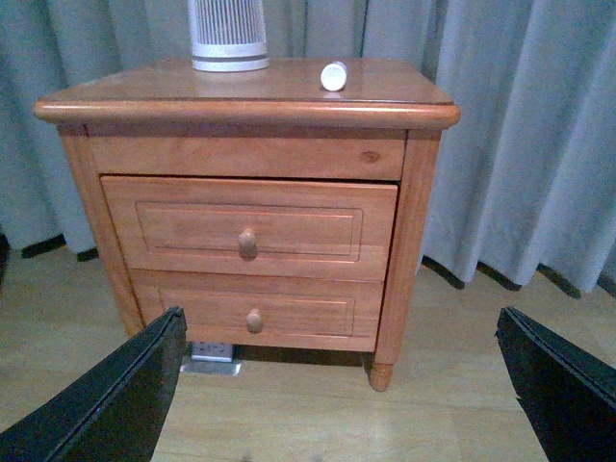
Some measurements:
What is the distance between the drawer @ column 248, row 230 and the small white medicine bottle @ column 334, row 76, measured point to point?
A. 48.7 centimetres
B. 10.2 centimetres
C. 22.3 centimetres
C.

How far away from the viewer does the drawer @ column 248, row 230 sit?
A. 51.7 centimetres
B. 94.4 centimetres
A.

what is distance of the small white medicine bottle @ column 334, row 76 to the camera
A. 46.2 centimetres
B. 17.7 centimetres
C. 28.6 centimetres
A.

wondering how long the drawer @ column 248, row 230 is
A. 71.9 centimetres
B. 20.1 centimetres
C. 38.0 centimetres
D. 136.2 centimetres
C.

